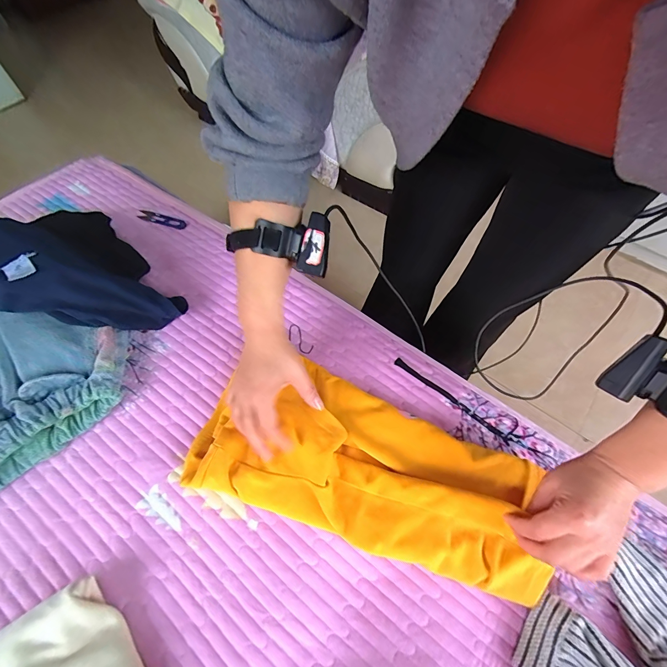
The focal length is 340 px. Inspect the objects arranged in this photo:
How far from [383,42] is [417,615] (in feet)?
1.73

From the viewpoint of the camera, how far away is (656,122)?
19.7cm

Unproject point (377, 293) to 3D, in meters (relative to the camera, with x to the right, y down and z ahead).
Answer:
(0.114, -0.104, 0.885)

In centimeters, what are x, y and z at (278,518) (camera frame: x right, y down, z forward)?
(-6.6, 22.3, 41.2)

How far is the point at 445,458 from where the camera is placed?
426mm

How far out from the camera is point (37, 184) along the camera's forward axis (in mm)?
706

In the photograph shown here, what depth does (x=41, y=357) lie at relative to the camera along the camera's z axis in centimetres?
44.9

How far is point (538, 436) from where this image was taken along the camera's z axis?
486 mm

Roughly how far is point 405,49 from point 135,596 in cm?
58.0

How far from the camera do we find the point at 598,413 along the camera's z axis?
1.01 meters

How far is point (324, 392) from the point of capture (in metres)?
0.47

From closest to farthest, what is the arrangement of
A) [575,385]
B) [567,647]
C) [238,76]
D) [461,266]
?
[238,76]
[567,647]
[461,266]
[575,385]

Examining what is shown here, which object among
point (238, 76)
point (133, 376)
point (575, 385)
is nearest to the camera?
point (238, 76)

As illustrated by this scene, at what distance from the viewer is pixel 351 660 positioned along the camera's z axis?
356mm

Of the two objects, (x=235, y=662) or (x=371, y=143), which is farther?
(x=371, y=143)

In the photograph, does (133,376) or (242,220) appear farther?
(133,376)

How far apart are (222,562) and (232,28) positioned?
50.4 centimetres

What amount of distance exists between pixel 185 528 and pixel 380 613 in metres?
0.24

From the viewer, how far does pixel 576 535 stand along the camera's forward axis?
315 mm

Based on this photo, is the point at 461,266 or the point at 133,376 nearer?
the point at 133,376

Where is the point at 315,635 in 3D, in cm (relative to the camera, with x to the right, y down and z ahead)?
(-2.0, 32.3, 36.5)

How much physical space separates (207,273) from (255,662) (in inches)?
20.39

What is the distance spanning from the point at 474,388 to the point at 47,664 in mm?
566
